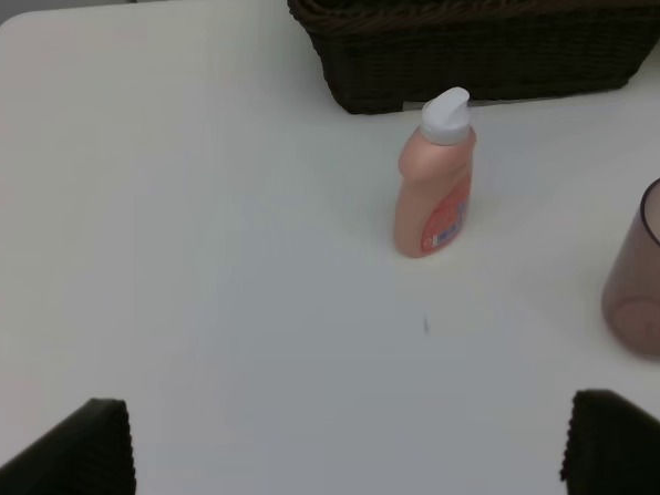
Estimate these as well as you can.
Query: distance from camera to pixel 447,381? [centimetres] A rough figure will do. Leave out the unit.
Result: 40
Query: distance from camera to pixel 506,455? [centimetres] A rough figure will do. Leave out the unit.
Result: 37
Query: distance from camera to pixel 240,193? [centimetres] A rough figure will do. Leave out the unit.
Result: 50
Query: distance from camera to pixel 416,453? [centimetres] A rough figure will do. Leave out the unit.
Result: 37
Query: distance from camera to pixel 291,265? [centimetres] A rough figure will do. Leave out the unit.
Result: 46
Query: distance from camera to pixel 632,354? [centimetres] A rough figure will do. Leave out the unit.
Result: 41
